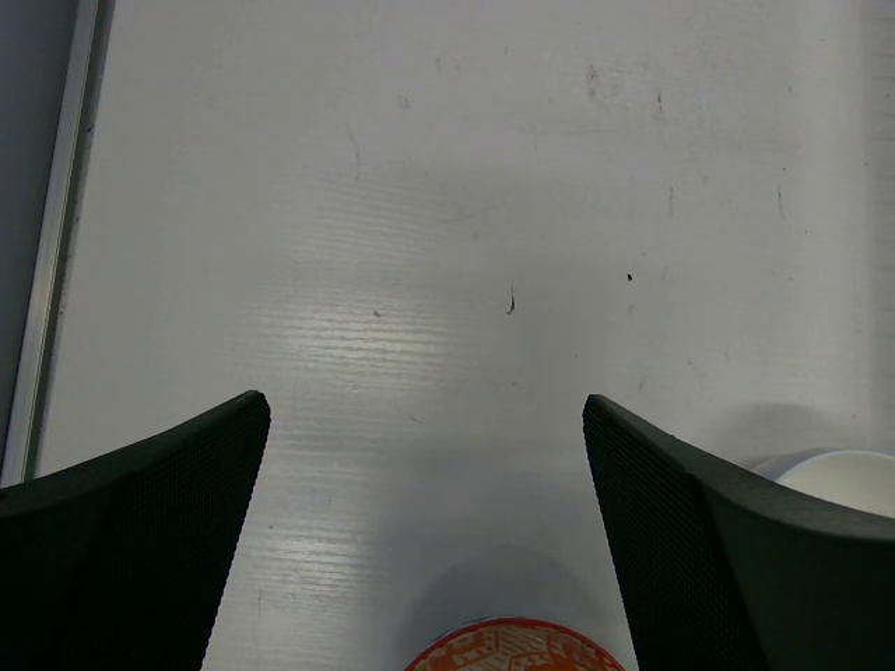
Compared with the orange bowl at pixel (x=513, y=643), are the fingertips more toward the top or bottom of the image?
top
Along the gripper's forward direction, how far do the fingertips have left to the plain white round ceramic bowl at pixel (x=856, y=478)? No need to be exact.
0.03 metres
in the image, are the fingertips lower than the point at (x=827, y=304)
yes
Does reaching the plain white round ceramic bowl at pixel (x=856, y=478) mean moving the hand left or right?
right
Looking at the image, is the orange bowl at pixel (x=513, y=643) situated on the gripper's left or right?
right
